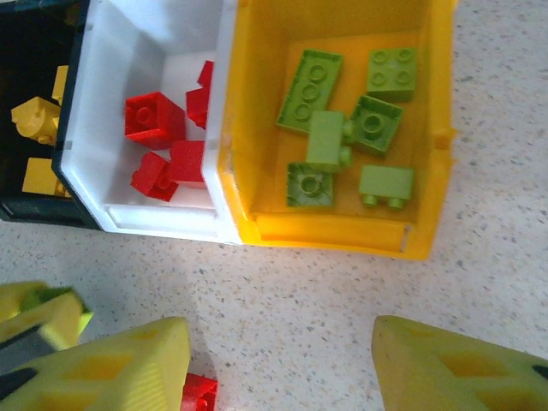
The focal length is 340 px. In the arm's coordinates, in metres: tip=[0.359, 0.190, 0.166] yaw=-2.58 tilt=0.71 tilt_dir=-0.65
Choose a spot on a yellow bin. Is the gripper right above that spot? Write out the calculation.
Yellow bin: pixel (342, 231)
Spot straight below the gripper: (342, 297)
Error right in the image ≈ 0.006 m
Error up in the image ≈ 0.042 m
Image right, in the arm's axes = (cos(yaw), sin(yaw)) = (cos(-2.58), sin(-2.58)) = (-0.846, -0.533)
Image up, in the arm's axes = (-sin(yaw), cos(yaw)) = (0.533, -0.846)
Move = error right × image right + error up × image up = 0.006 × (-0.846, -0.533) + 0.042 × (0.533, -0.846) = (0.017, -0.039) m
Target = tip + move = (0.359, 0.190) + (0.017, -0.039) = (0.376, 0.151) m
Length of the move = √(0.017² + (-0.039)²) = 0.043 m
Lined up (within 0.02 m)? 0.043 ≥ 0.02, so no
